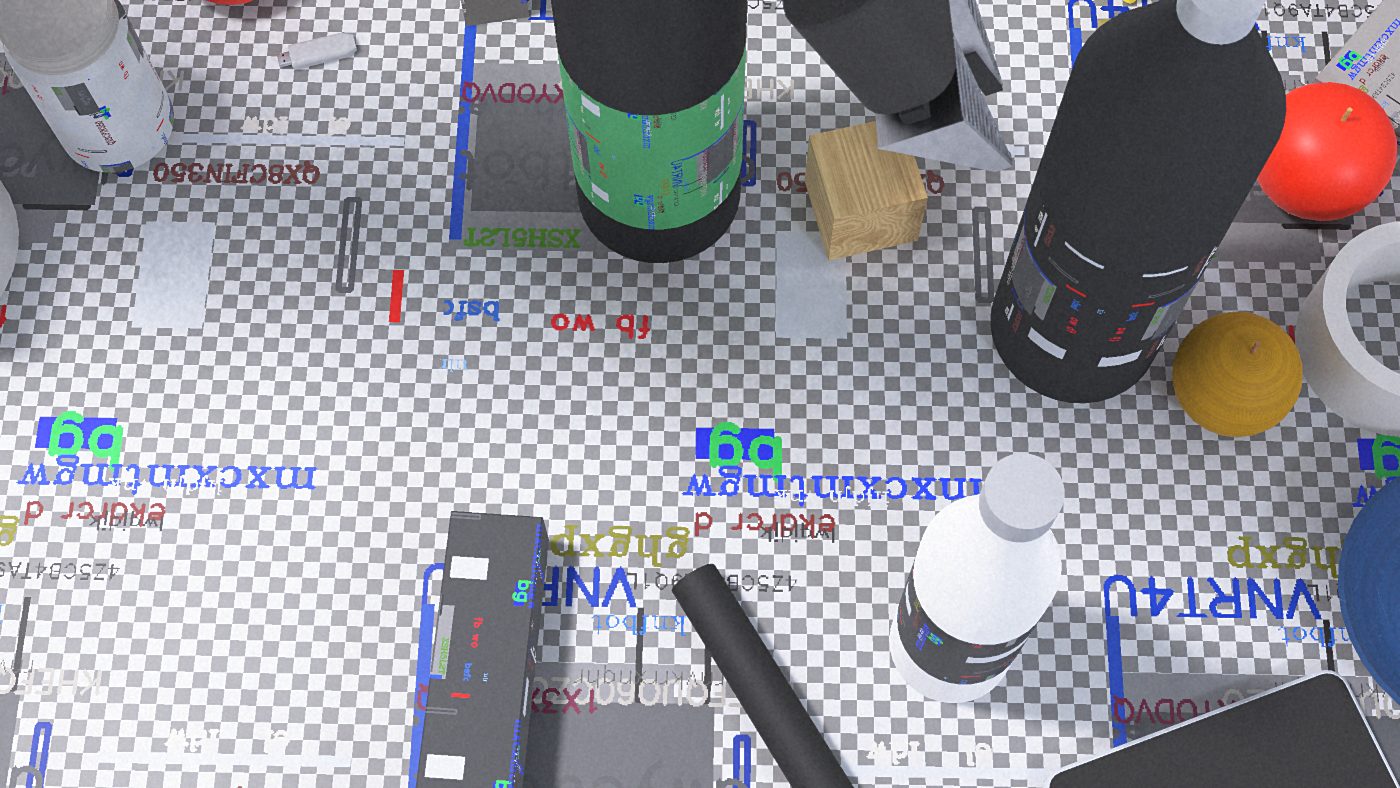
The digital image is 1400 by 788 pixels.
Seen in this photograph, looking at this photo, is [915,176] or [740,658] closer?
[740,658]

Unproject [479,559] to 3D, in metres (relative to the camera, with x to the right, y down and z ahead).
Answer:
(-0.105, 0.079, 0.904)

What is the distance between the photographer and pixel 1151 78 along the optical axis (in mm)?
734

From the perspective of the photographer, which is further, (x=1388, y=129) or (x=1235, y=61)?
(x=1388, y=129)

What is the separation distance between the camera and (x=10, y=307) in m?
0.995

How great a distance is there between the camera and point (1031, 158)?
1.025m

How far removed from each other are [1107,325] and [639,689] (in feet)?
0.927

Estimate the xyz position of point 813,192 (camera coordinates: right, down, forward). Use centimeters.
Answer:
(6.0, -10.6, 100.1)

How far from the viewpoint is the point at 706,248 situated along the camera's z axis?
1005 millimetres

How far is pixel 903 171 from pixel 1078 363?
5.27 inches

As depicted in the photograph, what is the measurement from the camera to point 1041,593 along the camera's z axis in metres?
0.780

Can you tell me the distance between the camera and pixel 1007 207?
1014 mm

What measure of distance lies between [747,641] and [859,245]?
0.225 m

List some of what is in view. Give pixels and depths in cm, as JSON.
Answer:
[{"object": "cube", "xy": [862, 192], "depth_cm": 96.3}]

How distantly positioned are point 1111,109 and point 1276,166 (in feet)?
0.838

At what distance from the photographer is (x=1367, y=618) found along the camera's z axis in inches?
36.20

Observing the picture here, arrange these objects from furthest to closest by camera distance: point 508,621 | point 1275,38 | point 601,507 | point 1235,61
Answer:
point 1275,38 > point 601,507 > point 508,621 > point 1235,61

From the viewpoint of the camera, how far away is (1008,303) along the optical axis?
93.8cm
